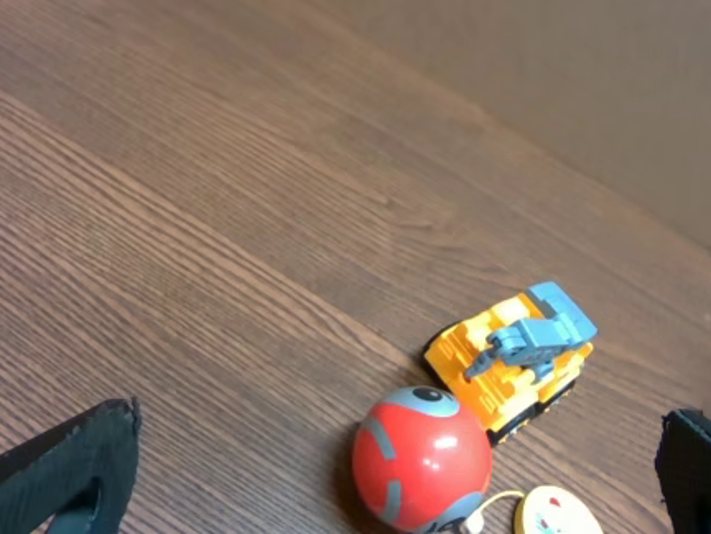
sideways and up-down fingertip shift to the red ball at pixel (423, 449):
right: 0.8 centimeters, down: 8.9 centimeters
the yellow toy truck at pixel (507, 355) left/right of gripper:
right
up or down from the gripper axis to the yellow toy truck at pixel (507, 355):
down
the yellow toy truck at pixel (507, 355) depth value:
22.2 centimeters
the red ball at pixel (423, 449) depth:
20.3 centimeters
